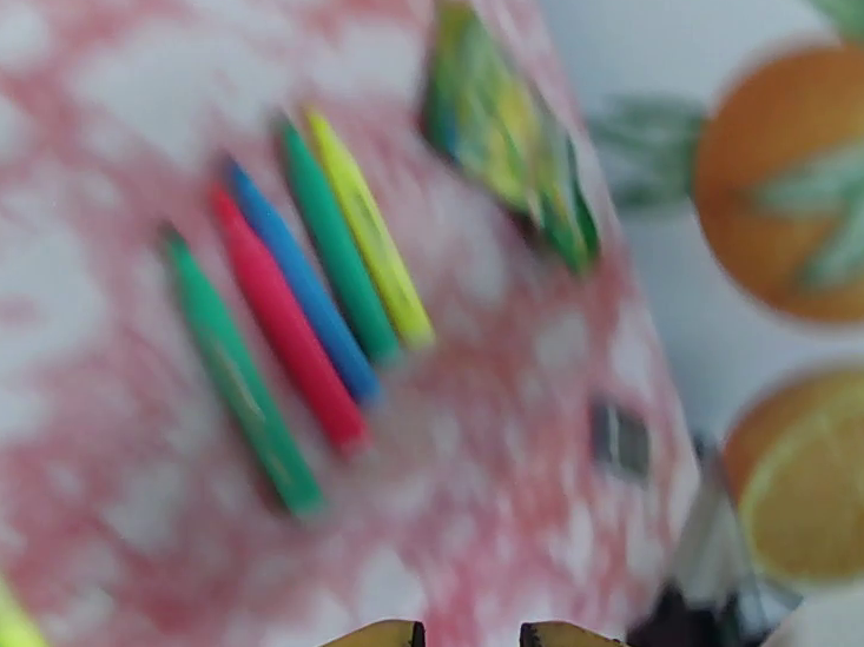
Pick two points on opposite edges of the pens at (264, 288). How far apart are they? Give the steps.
True span ≈ 11.4 cm
Opposite edges: (214, 196), (349, 443)
Span in the image = √((349 − 214)² + (443 − 196)²) = 281 px
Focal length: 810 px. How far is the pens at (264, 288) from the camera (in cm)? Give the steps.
Distance = focal length × true span / span in the image = 810 × 11.4 / 281 = 32.9 cm
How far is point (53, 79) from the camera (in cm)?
25.0
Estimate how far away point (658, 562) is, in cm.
58.7
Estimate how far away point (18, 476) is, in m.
0.21
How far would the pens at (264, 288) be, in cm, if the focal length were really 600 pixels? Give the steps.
Distance = focal length × true span / span in the image = 600 × 11.4 / 281 = 24.3 cm
